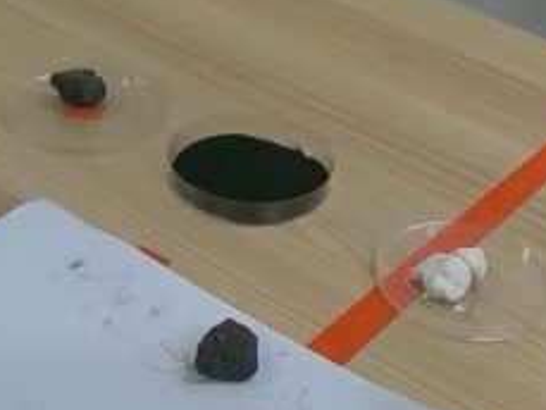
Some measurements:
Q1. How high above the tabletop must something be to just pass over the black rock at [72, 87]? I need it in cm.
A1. 1.8

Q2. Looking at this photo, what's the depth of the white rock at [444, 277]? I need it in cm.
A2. 44.7

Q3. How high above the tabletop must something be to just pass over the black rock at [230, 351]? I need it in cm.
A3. 1.7

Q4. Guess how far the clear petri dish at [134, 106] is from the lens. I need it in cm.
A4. 53.9

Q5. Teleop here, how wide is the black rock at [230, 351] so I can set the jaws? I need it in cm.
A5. 2.4

